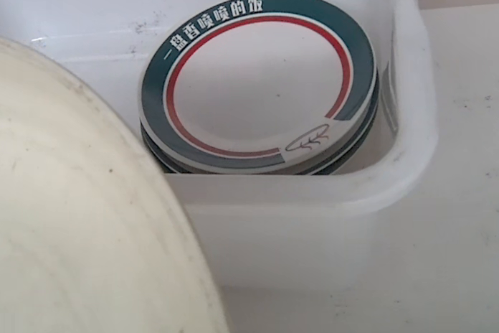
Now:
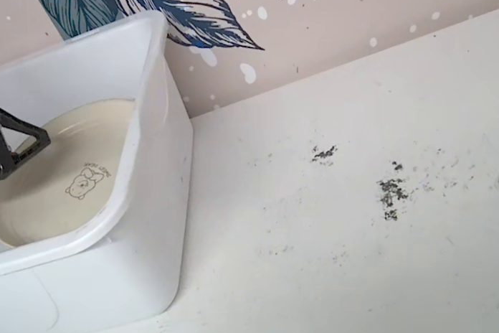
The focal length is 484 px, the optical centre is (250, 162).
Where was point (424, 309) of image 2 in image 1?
out of view
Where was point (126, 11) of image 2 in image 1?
out of view
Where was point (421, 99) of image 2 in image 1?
out of view
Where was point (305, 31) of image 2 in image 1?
out of view
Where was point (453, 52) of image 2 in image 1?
out of view
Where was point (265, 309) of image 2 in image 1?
out of view
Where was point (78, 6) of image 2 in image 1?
out of view
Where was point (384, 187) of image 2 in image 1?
out of view
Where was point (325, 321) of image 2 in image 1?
out of view
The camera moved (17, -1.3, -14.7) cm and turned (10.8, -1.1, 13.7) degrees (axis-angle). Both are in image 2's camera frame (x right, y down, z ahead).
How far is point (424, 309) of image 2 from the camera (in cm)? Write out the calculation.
Same point in image 1: out of view, so can't triangulate
Estimated depth ≈ 36.6 cm
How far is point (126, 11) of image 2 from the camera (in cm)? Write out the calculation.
Same point in image 1: out of view, so can't triangulate
Estimated depth ≈ 58.1 cm
